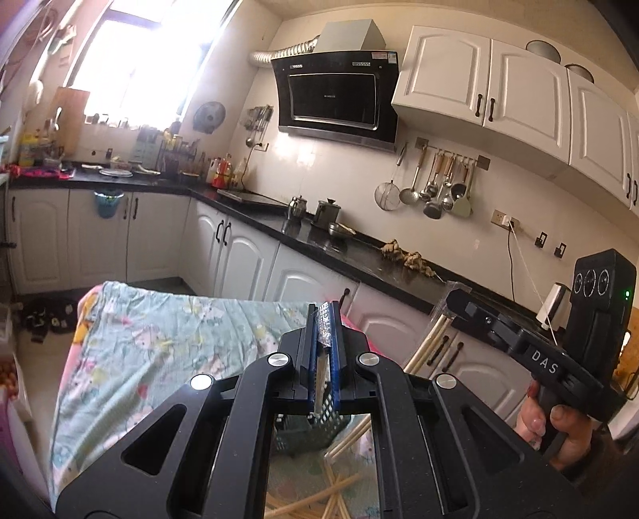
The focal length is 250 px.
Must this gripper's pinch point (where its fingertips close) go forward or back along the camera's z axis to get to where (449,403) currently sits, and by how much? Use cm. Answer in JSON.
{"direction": "back", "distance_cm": 7.7}

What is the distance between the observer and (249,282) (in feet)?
3.854

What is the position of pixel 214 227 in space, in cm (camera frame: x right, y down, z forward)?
(-58.9, -15.4, 129.8)

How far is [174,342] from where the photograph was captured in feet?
1.470

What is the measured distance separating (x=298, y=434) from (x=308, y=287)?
2.371 ft

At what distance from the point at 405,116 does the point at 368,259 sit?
77.1 cm

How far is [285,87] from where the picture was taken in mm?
1406

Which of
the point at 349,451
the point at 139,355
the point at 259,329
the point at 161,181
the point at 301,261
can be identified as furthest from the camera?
the point at 161,181

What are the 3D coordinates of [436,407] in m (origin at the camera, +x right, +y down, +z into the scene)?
(0.035, 0.046, 0.057)

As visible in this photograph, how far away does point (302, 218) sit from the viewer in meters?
1.521

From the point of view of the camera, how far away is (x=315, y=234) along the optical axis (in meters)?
1.186

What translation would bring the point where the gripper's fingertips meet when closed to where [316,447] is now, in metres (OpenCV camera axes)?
(-0.005, 0.284, 0.184)

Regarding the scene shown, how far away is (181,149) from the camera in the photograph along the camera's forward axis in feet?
5.267

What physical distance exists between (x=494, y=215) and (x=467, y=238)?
0.200 meters

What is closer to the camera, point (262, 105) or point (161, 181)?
point (161, 181)

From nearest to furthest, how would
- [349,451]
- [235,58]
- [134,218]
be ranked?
[349,451] < [134,218] < [235,58]

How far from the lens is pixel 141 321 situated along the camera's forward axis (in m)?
0.451

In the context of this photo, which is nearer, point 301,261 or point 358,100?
point 301,261

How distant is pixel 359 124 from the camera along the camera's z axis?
50.15 inches

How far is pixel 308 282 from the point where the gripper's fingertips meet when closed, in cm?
85.7

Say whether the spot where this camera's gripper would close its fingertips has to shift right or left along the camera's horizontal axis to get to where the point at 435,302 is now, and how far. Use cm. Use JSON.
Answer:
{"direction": "right", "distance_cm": 38.2}

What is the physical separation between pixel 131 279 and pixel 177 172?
2.847 feet

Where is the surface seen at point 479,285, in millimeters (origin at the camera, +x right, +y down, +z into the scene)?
(844, 162, 1099)

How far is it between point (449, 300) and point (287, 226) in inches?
41.24

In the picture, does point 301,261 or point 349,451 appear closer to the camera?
point 349,451

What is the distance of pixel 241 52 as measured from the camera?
162.7 cm

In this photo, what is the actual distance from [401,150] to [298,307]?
1.058 meters
